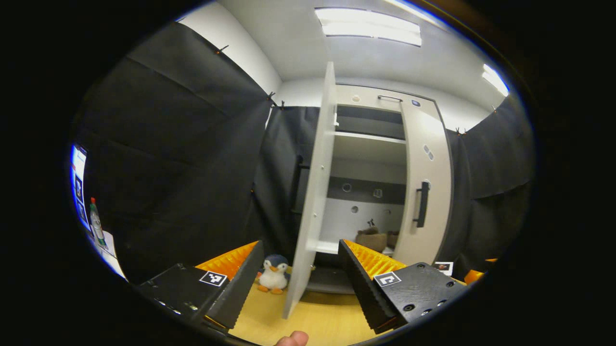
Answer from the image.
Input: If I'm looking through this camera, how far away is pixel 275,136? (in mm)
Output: 1171mm
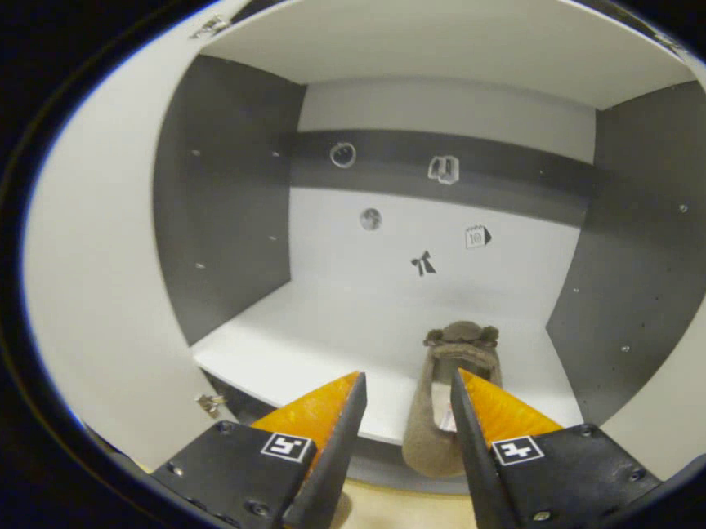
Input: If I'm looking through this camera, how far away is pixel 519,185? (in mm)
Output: 304mm
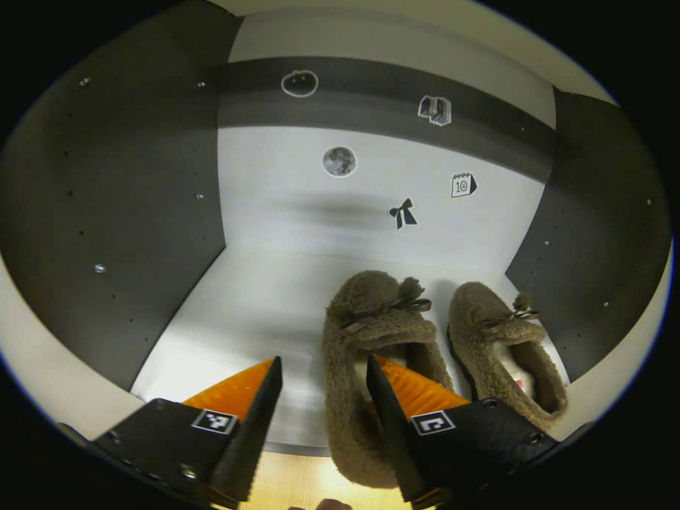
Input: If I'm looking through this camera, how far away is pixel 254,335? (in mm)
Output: 206mm
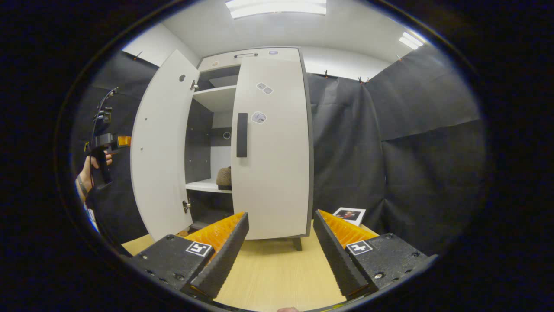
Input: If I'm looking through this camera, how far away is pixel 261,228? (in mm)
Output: 422mm
